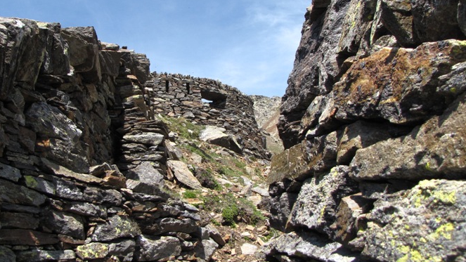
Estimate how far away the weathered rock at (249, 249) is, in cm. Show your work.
Endpoints: (240, 247), (257, 247)
True size ≈ 38.0 cm
Size in pixels = 257 − 240 = 17 px
Focal length ≈ 470 px
Distance = focal length × true size ÷ size in pixels = 470 × 38.0 ÷ 17 = 1050.6 cm
